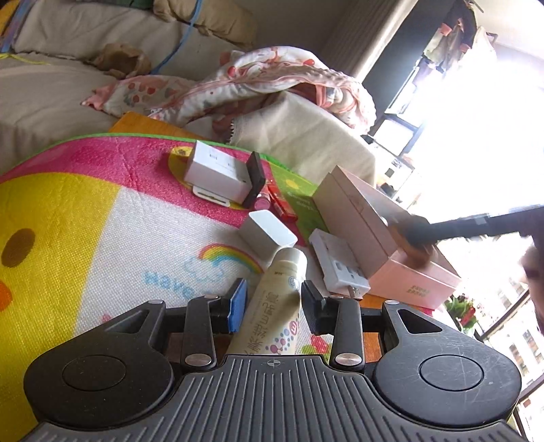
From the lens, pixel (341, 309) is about 89 millimetres away.
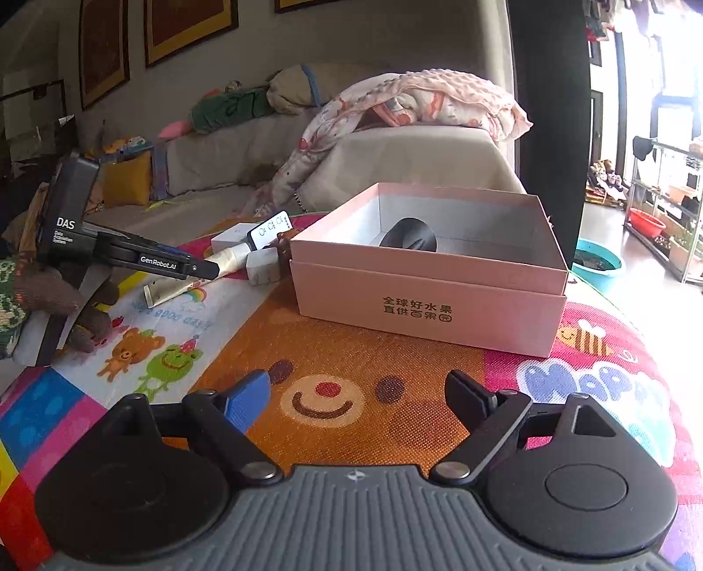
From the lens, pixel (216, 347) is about 242 millimetres away.
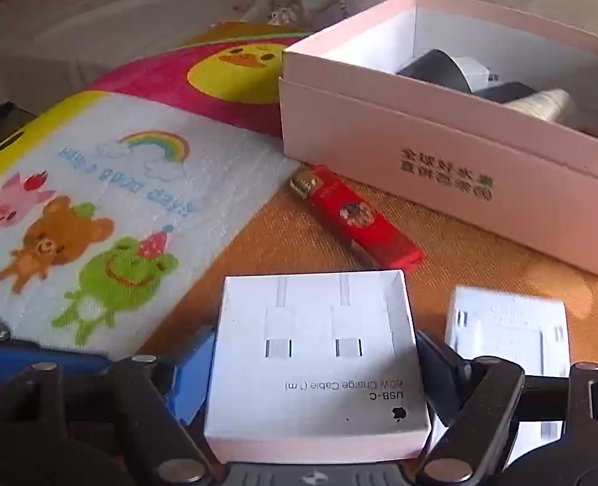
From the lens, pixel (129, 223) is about 232 millimetres away.
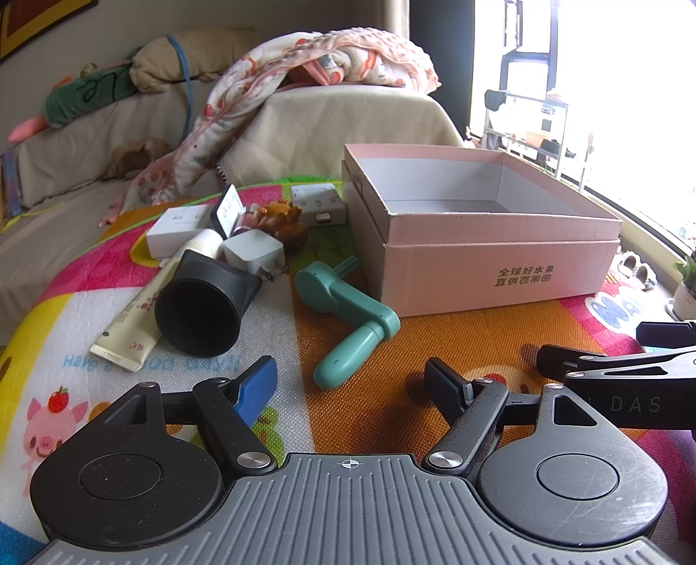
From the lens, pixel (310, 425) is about 138 millimetres away.
